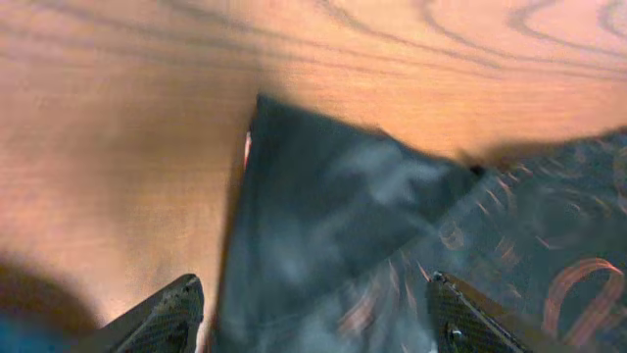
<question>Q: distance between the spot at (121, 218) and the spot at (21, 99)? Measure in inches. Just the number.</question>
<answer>3</answer>
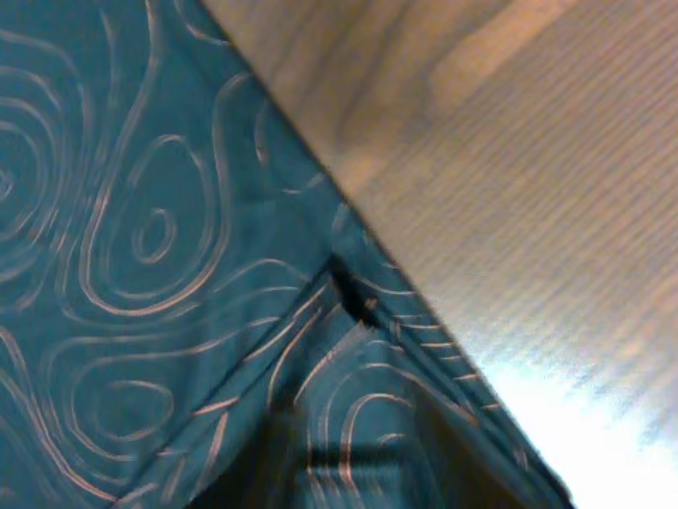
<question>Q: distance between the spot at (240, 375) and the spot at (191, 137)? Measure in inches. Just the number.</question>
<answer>4</answer>
